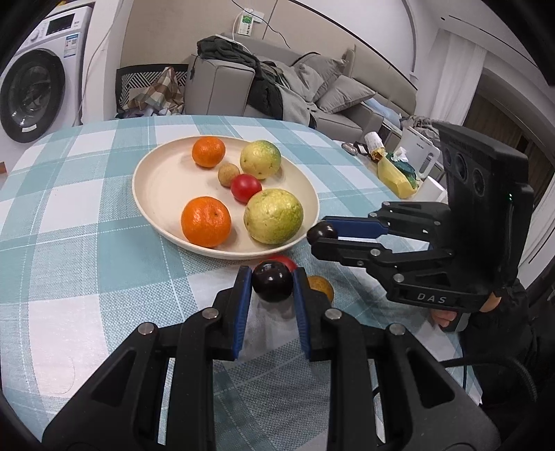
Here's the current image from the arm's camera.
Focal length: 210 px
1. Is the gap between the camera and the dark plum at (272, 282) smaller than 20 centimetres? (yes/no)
yes
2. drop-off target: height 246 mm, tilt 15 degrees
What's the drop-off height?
The drop-off height is 246 mm.
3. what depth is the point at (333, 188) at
31.8 centimetres
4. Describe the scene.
A pale bowl of round orange, red and yellow-green fruit sits on a blue and white checked tablecloth, with a few more round items beside it. A hand holds a black gripper device over the table. Behind it are a grey sofa with cushions and a washing machine.
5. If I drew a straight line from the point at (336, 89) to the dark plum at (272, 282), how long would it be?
155.5 centimetres
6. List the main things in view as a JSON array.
["bowl", "fruit", "checked tablecloth", "black gripper", "washing machine", "sofa", "cushions", "chair", "curtain", "yellow bag"]
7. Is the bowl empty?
No, it has fruit in it.
